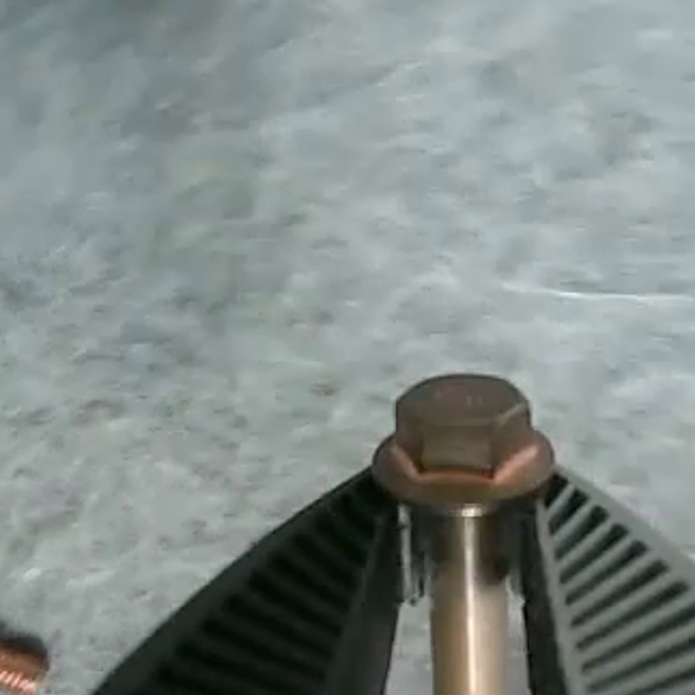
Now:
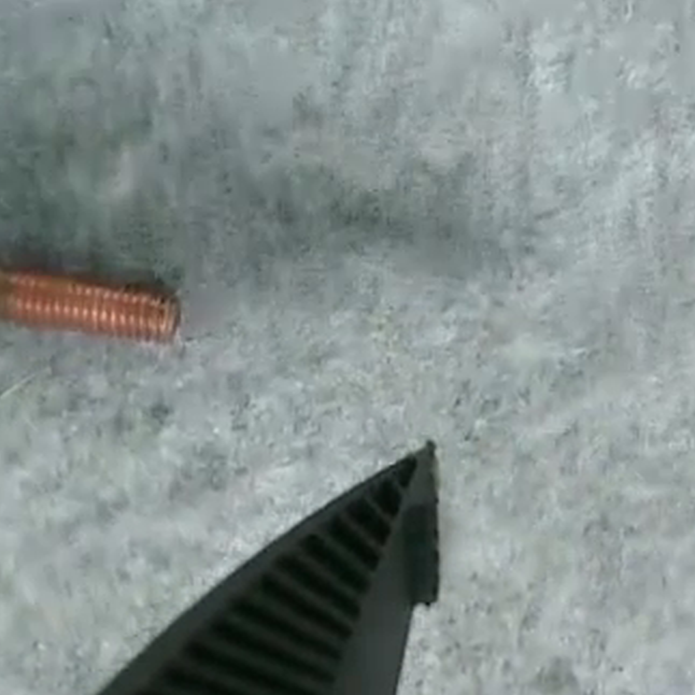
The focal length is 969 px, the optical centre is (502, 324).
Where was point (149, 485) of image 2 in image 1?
out of view
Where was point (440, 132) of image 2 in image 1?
hidden
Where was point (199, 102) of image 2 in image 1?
[117, 509]
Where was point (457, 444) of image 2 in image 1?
out of view
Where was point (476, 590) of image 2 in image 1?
out of view
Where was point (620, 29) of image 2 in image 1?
hidden
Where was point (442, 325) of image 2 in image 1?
out of view
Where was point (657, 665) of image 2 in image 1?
out of view
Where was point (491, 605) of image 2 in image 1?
out of view
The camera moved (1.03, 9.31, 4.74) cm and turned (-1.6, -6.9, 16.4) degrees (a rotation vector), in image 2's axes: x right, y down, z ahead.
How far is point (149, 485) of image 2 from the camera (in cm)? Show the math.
Same point in image 1: out of view, so can't triangulate
Estimated depth ~ 17.7 cm
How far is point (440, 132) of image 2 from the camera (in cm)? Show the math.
Same point in image 1: hidden, so can't triangulate
Estimated depth ~ 18.1 cm
